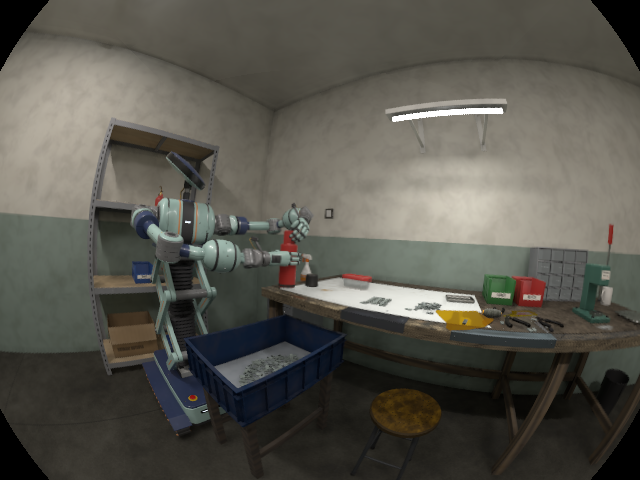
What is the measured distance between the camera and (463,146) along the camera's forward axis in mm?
1196

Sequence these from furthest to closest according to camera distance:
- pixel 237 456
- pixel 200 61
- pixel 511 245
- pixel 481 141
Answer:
pixel 200 61
pixel 481 141
pixel 511 245
pixel 237 456

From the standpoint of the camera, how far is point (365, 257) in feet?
5.338

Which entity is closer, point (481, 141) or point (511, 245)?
point (511, 245)

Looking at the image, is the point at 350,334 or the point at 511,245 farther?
the point at 350,334

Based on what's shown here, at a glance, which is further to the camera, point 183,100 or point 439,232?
point 183,100

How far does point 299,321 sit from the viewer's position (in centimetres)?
101.9

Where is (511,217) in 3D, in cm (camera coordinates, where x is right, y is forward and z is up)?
(122.3, 100.9, 14.4)

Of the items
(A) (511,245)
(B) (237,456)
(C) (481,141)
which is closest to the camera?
(B) (237,456)

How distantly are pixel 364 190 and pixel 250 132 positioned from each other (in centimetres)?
148.0

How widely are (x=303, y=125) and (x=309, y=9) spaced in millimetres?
1247

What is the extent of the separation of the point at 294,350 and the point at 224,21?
226.4 centimetres

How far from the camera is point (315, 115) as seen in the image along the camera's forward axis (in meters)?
1.991

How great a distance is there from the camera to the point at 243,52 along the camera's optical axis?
1319mm

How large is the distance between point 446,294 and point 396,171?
0.940 m

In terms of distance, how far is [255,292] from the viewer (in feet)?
7.746

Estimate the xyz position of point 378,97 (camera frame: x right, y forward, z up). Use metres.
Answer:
(0.513, 1.583, 1.250)

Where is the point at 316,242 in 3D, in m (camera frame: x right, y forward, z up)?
(-0.031, 1.906, -0.022)

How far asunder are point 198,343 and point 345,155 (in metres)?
1.706

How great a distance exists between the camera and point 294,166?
211.6cm

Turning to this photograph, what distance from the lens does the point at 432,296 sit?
1.021 m

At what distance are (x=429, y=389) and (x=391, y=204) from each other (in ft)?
4.582

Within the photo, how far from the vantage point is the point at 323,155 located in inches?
75.07
